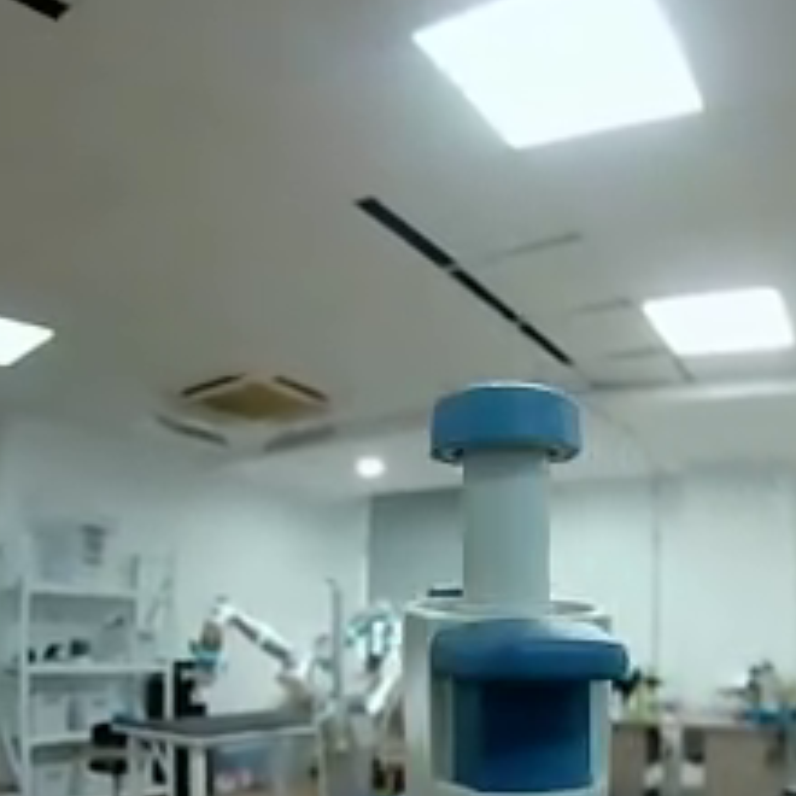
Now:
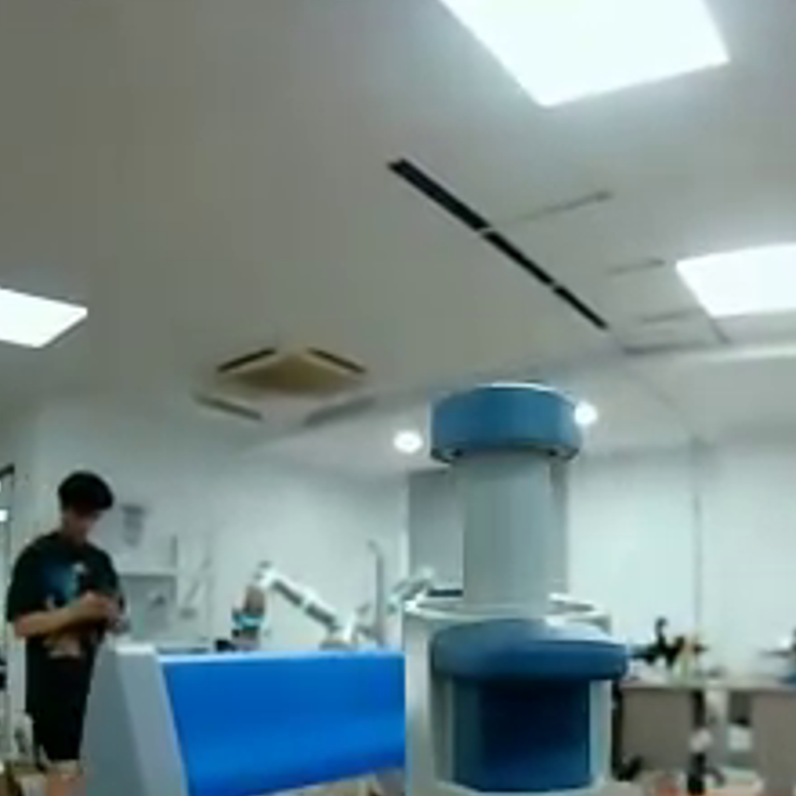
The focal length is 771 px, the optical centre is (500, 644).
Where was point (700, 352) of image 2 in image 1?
[664, 389]
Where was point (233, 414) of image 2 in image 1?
[196, 437]
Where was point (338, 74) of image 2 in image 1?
[309, 110]
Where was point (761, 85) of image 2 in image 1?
[736, 133]
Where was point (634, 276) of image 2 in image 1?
[601, 315]
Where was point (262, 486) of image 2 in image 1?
[223, 508]
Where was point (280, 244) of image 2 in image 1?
[246, 275]
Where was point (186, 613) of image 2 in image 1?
[145, 635]
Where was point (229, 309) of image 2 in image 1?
[195, 336]
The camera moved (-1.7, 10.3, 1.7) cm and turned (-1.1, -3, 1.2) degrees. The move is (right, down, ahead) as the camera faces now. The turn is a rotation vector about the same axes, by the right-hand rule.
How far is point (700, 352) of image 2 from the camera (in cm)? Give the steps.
Same point in image 1: (664, 389)
Lens distortion: too large to triangulate
Depth ≈ 391.0 cm
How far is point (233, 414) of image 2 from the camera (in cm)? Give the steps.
Same point in image 1: (196, 437)
Lens distortion: too large to triangulate
Depth ≈ 480.4 cm
